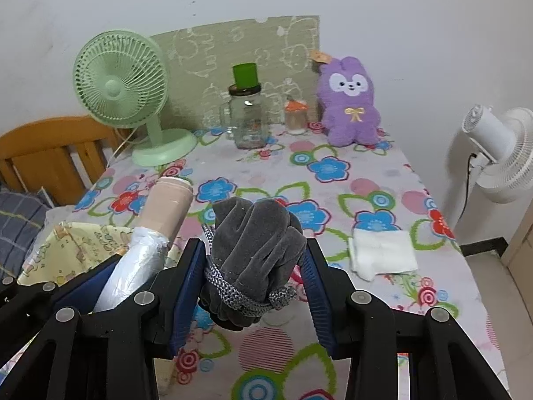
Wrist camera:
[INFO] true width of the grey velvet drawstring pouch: 3.6 cm.
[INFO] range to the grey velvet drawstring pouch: 10.8 cm.
